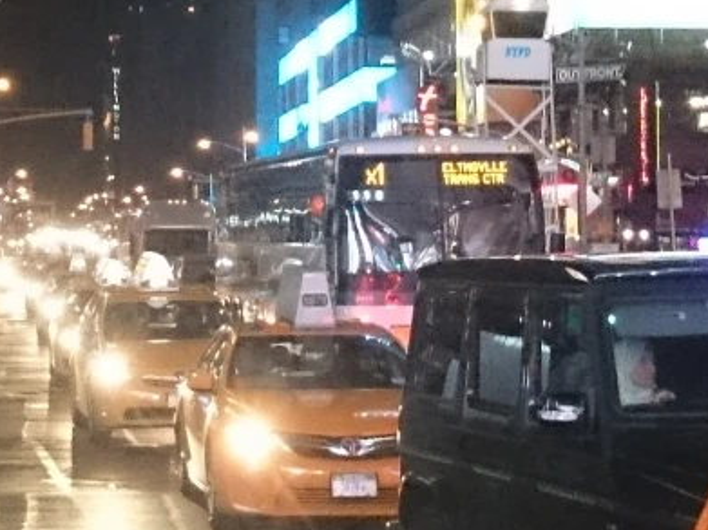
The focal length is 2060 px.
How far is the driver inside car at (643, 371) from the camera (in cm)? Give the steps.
Opposite edges: (634, 337), (634, 406)
Actual size ≈ 28.8 cm
Apparent size = 406 - 337 = 69 px
Distance = focal length · actual size / apparent size = 2060 · 28.8 / 69 = 859.8 cm
